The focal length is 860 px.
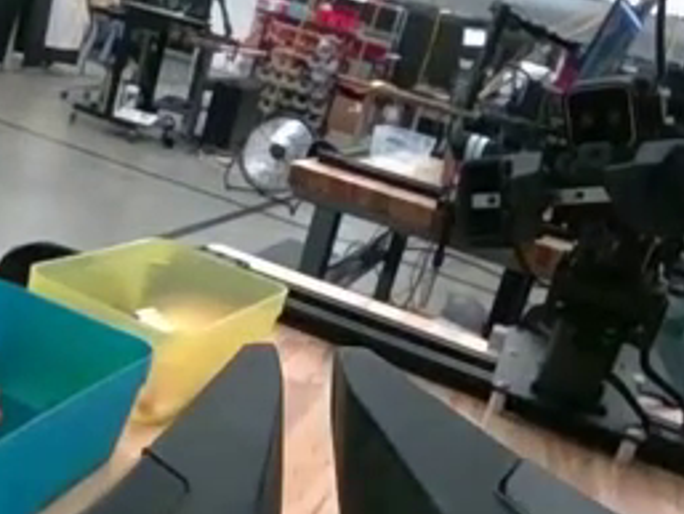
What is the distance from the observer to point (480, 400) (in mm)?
757

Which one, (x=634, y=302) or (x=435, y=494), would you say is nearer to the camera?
(x=435, y=494)

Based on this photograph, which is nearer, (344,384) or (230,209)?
(344,384)

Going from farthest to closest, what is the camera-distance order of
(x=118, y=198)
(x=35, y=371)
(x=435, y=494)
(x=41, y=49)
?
(x=41, y=49) > (x=118, y=198) > (x=35, y=371) > (x=435, y=494)

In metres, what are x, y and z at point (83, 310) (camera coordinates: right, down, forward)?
(-0.164, 0.034, 0.531)

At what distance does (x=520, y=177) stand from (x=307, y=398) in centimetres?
21.9

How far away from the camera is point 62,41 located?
17.149 ft

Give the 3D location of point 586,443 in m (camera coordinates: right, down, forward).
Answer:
(0.195, 0.151, 0.727)

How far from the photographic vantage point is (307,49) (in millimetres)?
4903

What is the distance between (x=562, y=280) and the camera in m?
0.733

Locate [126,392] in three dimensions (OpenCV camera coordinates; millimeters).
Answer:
(-118, 74, 461)

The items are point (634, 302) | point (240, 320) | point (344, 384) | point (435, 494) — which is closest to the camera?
point (435, 494)

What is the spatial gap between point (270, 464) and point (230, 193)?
5.028 metres

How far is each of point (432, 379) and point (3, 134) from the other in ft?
14.974

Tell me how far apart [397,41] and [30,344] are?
4.322m

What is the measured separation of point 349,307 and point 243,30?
180.13 inches

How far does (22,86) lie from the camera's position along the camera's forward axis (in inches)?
205.93

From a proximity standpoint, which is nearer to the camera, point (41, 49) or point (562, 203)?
point (562, 203)

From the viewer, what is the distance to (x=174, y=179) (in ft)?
16.704

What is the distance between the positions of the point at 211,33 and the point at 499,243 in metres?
4.715

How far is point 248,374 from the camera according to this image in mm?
95

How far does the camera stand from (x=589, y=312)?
0.742m

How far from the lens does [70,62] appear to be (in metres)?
5.296
